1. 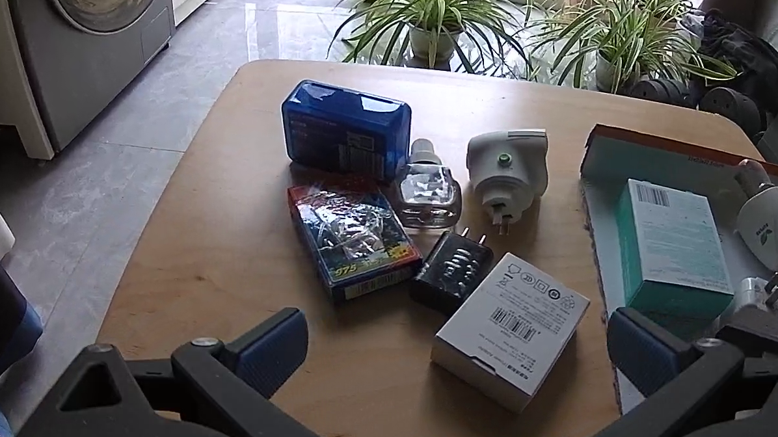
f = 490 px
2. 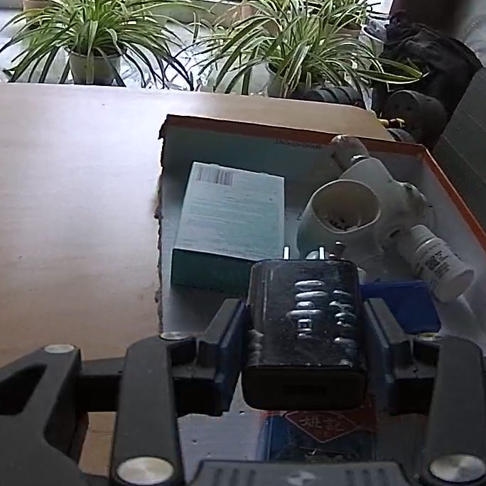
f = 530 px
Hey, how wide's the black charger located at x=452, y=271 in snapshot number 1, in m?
0.033 m
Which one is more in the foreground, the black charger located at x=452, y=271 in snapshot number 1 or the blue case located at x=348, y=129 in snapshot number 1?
the black charger
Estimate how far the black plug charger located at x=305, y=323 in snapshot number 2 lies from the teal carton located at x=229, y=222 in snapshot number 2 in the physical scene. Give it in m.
0.202 m
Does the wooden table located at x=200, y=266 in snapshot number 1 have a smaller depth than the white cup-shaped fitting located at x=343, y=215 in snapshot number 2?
yes
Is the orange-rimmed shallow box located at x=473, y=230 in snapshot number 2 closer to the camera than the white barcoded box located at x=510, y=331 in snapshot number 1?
no
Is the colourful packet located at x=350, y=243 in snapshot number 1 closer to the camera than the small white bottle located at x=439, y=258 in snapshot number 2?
yes
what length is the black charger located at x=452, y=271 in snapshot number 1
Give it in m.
0.048 m
